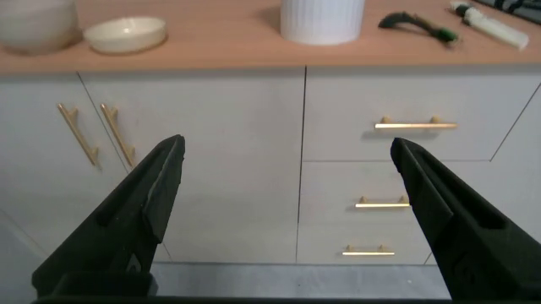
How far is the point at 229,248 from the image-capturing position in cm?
77.8

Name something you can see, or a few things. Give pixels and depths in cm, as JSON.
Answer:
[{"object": "holder", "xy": [322, 20], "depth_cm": 39.7}]

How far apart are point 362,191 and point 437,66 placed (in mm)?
292

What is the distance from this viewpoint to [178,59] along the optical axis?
15.35 inches

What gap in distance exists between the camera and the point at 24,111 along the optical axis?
1.554ft

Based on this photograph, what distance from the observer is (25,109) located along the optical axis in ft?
1.541

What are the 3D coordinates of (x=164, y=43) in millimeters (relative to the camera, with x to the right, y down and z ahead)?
(-166, -169, 439)

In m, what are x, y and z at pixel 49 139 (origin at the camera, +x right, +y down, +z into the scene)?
(-0.410, -0.020, 0.516)

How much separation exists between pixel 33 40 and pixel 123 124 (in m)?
0.170

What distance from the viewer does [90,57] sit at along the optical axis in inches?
16.24

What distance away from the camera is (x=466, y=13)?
522 mm

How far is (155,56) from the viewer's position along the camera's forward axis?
399 mm

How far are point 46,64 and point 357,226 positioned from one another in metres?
0.691

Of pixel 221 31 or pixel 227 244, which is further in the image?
pixel 227 244

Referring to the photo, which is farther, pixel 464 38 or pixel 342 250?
pixel 342 250

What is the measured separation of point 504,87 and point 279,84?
0.355 metres

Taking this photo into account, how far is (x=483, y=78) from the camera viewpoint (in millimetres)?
428
